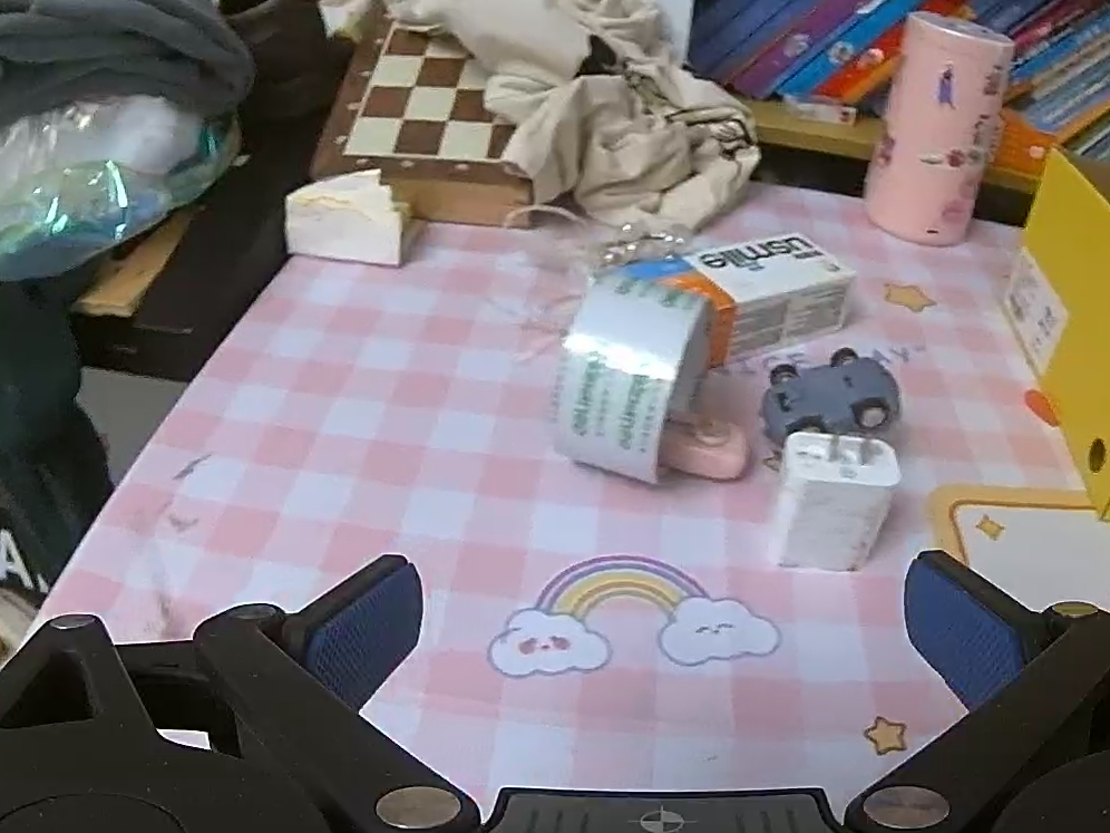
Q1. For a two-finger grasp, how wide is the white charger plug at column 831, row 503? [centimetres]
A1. I'd estimate 4.4 centimetres.

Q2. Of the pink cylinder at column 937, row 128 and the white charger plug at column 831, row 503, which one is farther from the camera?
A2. The pink cylinder is the more distant one.

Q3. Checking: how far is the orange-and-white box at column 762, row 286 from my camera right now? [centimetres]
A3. About 43.6 centimetres.

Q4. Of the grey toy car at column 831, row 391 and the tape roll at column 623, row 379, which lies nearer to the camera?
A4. Looks like the tape roll.

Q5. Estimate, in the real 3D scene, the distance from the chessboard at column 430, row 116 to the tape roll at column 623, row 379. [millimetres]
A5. My estimate is 300 millimetres.

